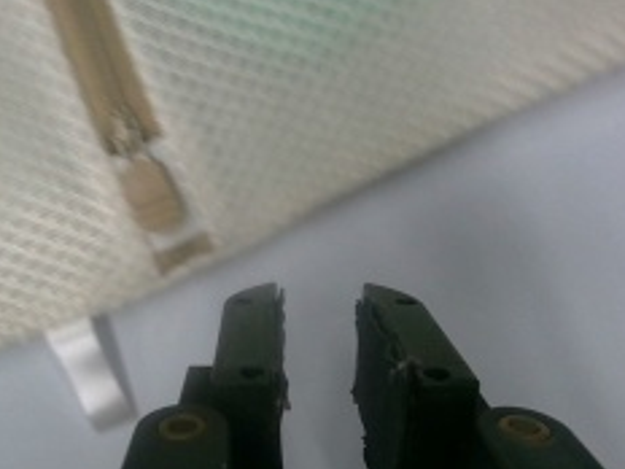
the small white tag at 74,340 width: 0.01 m.
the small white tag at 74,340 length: 0.03 m.
